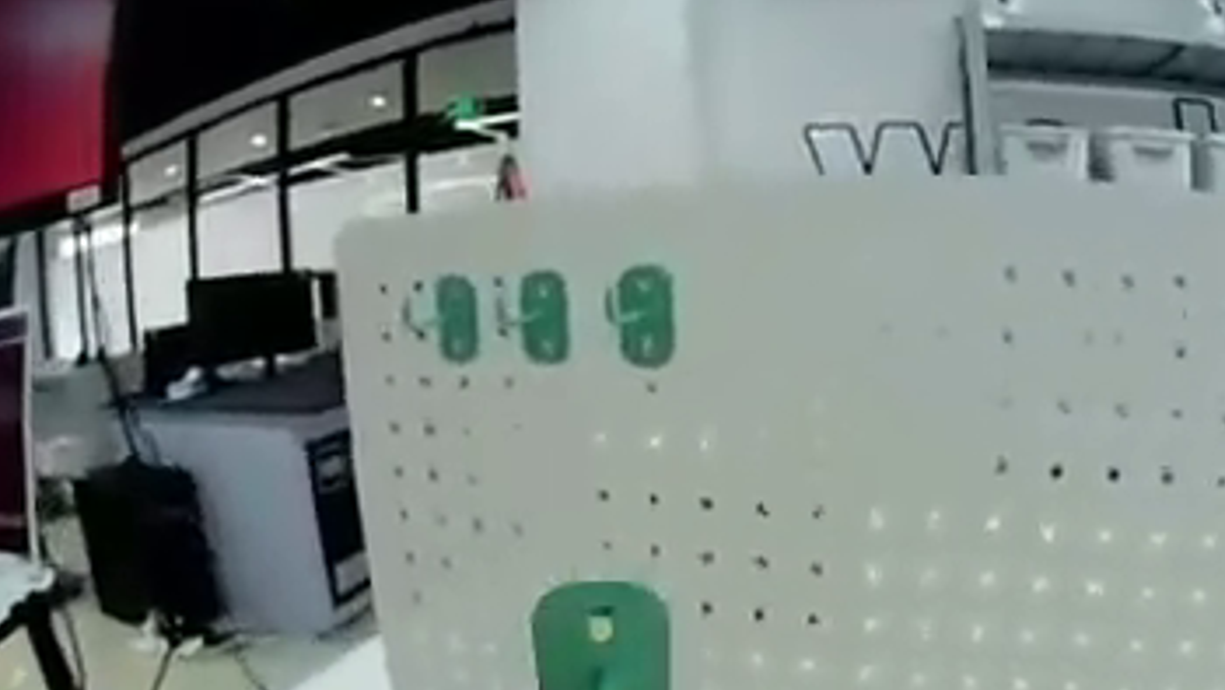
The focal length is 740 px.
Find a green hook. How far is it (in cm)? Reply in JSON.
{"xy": [600, 674], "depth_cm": 13.1}
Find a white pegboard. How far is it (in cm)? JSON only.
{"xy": [1051, 576], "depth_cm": 27.0}
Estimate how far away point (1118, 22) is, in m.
1.523
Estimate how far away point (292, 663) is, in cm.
208.3
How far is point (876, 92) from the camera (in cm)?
236.7
